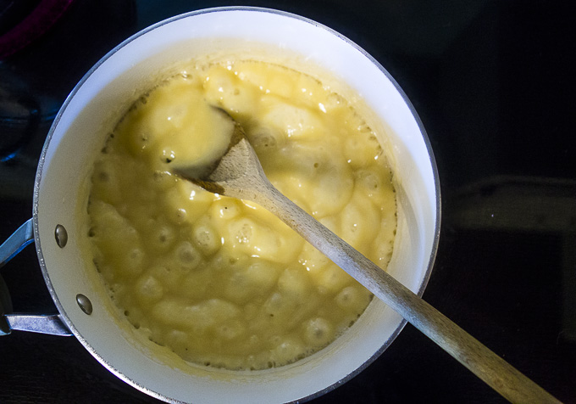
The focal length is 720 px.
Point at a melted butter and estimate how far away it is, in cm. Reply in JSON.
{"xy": [235, 242], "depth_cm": 36.4}
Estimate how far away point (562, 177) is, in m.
0.392
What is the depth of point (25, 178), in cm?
37.8
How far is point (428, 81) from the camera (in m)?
0.391
